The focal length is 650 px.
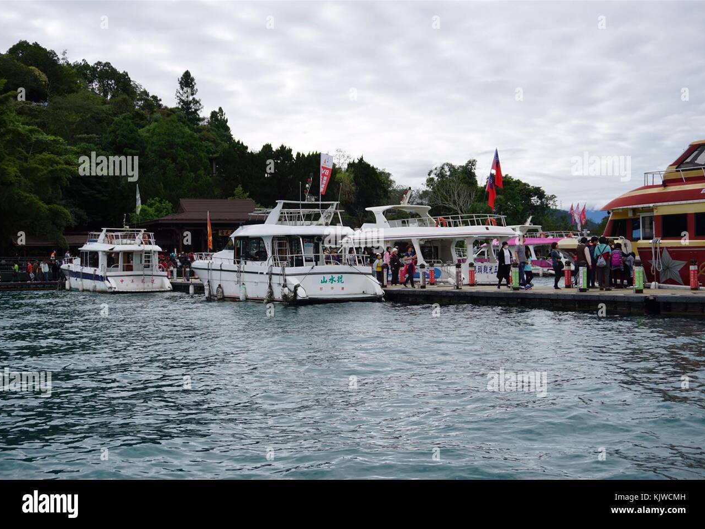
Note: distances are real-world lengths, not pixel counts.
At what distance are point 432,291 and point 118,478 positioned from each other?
19470 millimetres

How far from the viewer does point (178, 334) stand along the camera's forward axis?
734 inches

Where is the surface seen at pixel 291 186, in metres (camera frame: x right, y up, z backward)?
(-6.58, 8.46, -70.20)

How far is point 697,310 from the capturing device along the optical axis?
18775 millimetres

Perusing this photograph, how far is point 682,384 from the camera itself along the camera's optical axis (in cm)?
1089

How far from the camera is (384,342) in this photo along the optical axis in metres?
16.1

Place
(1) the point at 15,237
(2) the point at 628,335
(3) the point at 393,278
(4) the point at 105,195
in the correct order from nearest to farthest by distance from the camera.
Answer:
(2) the point at 628,335 → (3) the point at 393,278 → (1) the point at 15,237 → (4) the point at 105,195

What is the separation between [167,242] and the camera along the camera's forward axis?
54.1 metres

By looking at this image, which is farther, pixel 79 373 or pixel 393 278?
pixel 393 278

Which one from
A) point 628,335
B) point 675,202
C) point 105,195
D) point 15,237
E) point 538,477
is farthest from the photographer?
point 105,195

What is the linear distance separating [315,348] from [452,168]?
65.1 meters

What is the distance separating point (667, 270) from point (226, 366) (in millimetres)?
15949

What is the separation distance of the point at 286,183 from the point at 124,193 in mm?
17320

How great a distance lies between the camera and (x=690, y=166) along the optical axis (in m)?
22.4

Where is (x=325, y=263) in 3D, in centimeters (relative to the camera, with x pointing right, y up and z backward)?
(-109, 3, -2614)

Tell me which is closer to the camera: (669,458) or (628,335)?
(669,458)

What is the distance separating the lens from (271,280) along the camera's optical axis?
2604 centimetres

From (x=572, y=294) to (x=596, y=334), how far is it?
4959 millimetres

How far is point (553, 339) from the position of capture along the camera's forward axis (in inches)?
636

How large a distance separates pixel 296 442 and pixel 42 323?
1654cm

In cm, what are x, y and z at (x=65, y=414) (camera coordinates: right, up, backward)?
(-436, -228, -987)

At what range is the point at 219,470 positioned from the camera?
739 cm

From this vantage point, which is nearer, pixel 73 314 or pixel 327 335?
pixel 327 335
